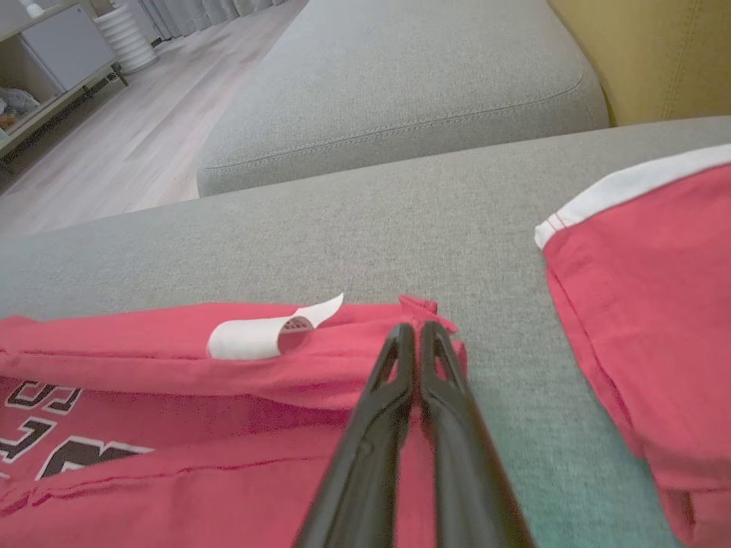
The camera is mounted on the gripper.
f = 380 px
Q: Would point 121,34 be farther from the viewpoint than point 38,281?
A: Yes
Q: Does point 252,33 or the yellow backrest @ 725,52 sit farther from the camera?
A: Point 252,33
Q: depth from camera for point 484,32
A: 51.8 cm
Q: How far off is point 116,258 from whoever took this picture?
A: 33.9 cm
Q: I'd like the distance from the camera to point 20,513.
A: 16.4 cm
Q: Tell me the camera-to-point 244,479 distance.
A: 14.2 cm
